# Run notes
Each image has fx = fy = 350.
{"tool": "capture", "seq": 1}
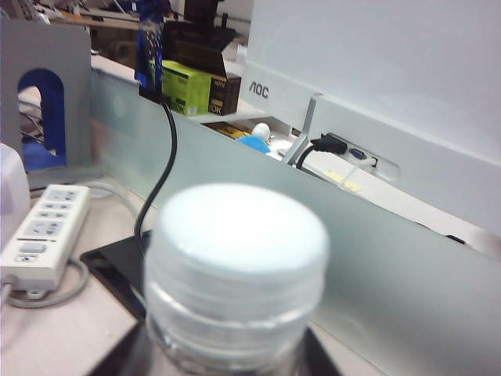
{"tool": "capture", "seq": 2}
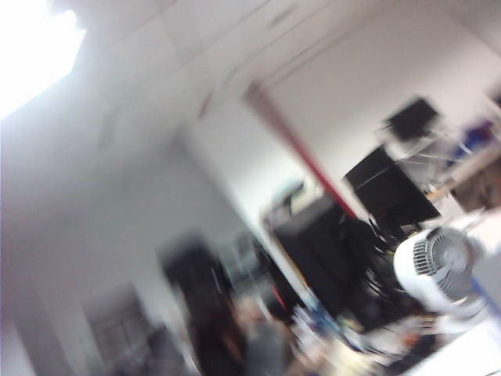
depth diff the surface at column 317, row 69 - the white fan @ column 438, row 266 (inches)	96
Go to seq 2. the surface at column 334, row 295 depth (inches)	44
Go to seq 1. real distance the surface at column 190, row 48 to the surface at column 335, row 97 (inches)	16
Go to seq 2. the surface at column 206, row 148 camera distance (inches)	116
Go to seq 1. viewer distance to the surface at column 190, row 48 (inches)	31
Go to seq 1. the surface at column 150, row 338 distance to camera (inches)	3
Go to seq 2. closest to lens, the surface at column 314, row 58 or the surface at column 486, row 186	surface at column 486, row 186
